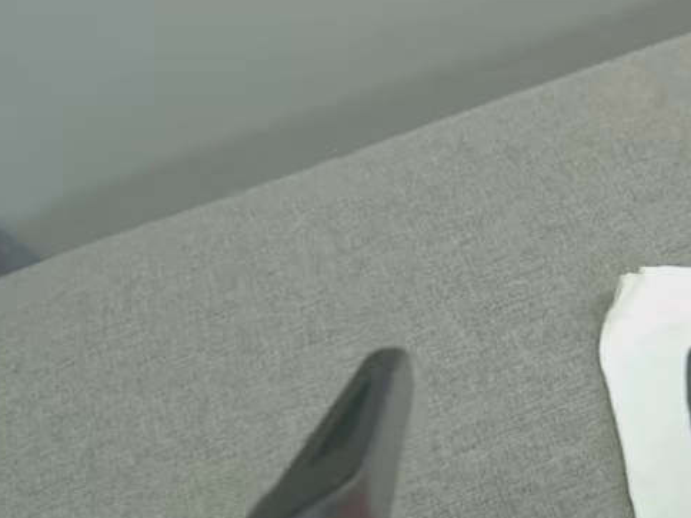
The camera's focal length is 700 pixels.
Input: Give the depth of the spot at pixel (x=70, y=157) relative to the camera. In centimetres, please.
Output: The distance from the camera to the spot at pixel (x=70, y=157) is 57 centimetres.
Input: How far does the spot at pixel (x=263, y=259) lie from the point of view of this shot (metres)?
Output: The spot at pixel (x=263, y=259) lies at roughly 0.30 metres from the camera.
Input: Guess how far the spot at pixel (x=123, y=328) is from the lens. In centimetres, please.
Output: From the viewpoint of this photo, the spot at pixel (x=123, y=328) is 30 centimetres away.
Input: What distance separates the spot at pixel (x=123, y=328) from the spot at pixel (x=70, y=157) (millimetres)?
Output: Taking depth into account, the spot at pixel (x=123, y=328) and the spot at pixel (x=70, y=157) are 306 millimetres apart.
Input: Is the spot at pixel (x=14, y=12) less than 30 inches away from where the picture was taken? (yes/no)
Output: yes
